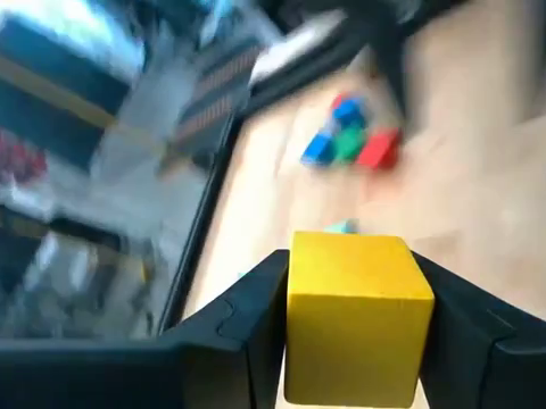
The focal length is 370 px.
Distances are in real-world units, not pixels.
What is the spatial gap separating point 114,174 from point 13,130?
927 mm

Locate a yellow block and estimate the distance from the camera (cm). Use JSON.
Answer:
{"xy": [357, 312], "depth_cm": 7.5}

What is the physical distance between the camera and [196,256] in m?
0.514

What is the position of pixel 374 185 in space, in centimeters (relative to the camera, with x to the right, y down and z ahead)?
(10.0, -1.8, 35.4)

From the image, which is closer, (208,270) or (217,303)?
(217,303)

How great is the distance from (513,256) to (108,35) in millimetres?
4848

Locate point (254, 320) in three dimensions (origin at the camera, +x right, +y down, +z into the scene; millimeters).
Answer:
(-3, 21, 66)

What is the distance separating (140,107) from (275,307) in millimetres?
4470

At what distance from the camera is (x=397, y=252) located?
3.63 inches

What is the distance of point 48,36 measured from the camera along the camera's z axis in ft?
12.948

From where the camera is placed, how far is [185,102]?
394.7 centimetres

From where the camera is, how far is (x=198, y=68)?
402.0 cm

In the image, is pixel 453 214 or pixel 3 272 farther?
pixel 3 272

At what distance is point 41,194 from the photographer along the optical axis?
3.621 m

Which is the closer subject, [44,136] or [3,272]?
[3,272]

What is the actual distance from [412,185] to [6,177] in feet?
13.093

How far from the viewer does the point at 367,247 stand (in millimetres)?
95

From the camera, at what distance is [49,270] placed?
9.807 feet
